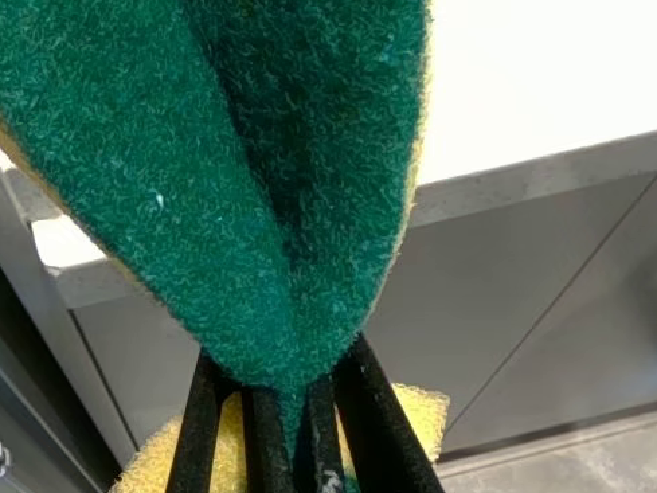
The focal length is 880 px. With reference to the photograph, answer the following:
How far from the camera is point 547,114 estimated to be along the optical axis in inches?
15.57

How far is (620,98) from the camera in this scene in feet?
1.32

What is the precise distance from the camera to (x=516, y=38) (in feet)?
1.36

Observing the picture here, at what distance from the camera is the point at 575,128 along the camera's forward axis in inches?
15.49

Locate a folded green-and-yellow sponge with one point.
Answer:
[222,125]

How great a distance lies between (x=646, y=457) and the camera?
1119 mm

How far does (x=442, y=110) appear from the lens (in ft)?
1.29

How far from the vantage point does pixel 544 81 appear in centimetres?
40.4

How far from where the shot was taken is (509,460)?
1.10 meters
